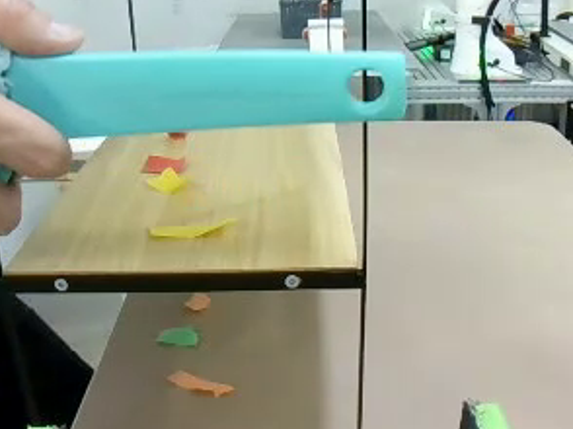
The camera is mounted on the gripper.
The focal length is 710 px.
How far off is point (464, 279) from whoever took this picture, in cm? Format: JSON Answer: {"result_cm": 67.3}
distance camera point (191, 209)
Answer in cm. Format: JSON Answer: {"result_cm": 44.1}
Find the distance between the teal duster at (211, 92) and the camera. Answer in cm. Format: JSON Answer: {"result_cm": 24.5}
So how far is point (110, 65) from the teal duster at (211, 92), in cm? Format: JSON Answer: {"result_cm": 3.7}
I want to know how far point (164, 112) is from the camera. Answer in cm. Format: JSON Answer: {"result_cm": 24.6}
